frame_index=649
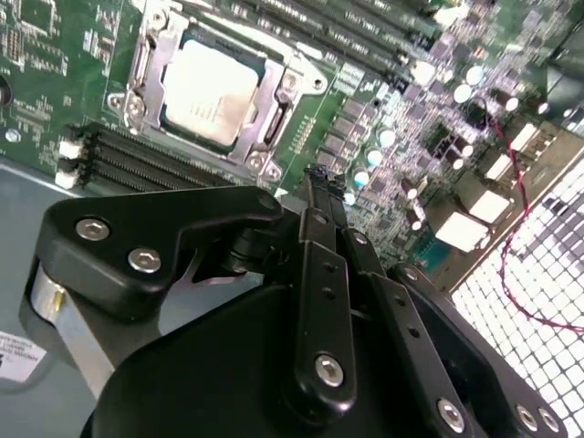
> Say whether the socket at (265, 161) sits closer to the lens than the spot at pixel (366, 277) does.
no
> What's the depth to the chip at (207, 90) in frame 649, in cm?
approx. 18.2 cm
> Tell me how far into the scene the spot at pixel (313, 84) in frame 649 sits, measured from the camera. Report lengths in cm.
approx. 18.3 cm
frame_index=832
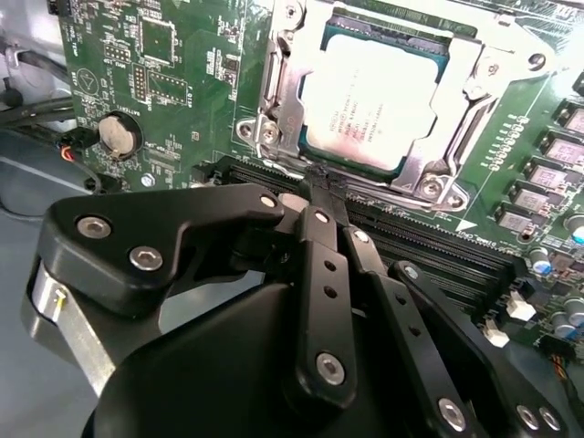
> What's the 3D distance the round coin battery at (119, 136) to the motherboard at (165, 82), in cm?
approx. 3.9 cm
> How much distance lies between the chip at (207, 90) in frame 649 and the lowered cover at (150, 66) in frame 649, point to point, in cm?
approx. 3.1 cm
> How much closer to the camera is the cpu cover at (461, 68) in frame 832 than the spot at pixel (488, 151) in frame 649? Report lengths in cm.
7.8 cm
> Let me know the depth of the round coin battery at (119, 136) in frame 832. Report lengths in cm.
approx. 17.8 cm
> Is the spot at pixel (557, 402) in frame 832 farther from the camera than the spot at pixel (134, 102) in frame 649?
no
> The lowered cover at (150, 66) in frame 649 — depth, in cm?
approx. 17.9 cm
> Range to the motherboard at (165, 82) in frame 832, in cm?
approx. 16.1 cm
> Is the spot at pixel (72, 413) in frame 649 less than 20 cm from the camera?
yes
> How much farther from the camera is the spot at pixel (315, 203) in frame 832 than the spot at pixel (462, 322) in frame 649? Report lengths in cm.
3.5 cm
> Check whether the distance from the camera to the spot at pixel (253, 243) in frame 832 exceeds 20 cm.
no
